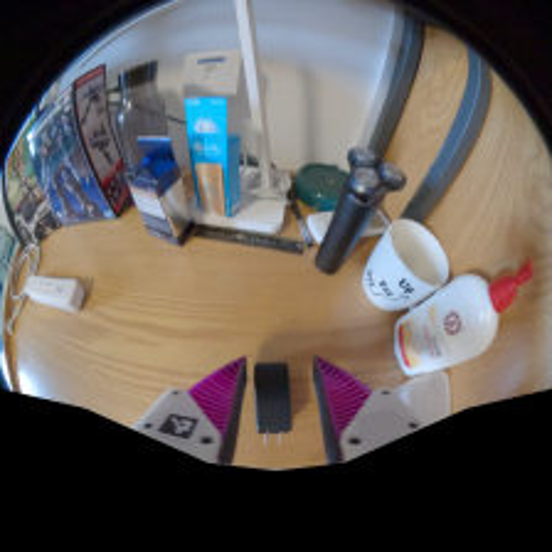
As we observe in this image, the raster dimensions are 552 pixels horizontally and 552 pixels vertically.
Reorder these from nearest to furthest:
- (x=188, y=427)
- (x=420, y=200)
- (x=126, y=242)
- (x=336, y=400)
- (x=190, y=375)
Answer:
(x=188, y=427) → (x=336, y=400) → (x=190, y=375) → (x=420, y=200) → (x=126, y=242)

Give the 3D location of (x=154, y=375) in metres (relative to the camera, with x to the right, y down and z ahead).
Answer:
(-0.135, 0.111, 0.190)

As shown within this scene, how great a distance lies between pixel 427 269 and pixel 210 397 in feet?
0.879

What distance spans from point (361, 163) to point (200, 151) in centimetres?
16.6

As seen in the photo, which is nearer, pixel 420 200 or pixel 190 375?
pixel 190 375

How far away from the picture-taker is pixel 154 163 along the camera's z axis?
0.192 metres

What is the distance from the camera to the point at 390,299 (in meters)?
0.227

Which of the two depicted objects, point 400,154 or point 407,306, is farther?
point 400,154

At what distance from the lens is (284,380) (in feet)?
0.561

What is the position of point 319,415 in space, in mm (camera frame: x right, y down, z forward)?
(45, 149, 191)

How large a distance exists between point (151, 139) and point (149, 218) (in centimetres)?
10.7

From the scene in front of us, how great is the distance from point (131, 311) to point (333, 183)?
35.8cm

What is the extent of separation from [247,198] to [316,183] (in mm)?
117

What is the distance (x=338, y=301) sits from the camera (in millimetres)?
262

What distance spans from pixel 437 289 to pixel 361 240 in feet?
0.524

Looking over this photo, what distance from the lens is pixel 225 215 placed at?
0.909 feet

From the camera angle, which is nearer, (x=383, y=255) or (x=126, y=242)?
(x=383, y=255)

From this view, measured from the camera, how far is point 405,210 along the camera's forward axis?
0.842 feet

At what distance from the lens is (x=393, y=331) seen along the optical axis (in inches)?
9.75

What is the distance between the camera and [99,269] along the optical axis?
24.2cm

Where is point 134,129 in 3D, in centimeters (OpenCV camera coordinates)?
(-17.4, -17.8, 16.8)

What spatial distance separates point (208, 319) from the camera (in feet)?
0.762

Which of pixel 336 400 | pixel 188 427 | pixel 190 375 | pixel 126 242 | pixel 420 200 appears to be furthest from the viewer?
pixel 126 242
